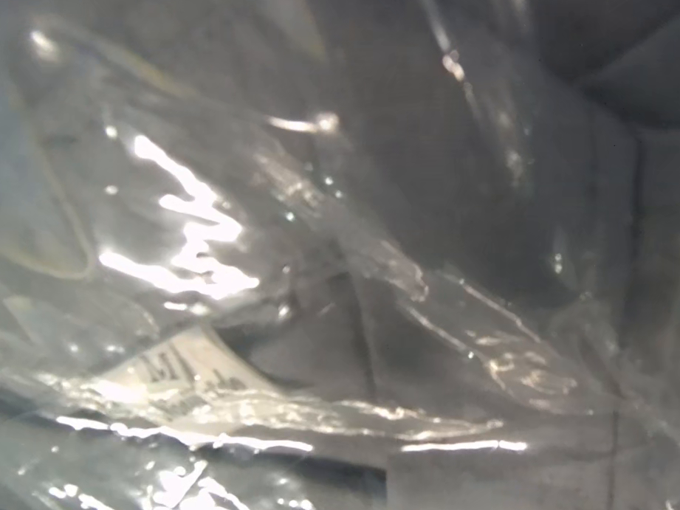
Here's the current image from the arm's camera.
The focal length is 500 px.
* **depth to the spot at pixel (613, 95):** 6 centimeters.
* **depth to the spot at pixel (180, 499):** 14 centimeters.
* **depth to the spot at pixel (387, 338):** 9 centimeters.
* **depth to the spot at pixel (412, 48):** 7 centimeters.
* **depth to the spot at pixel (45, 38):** 9 centimeters.
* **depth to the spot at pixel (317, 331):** 10 centimeters.
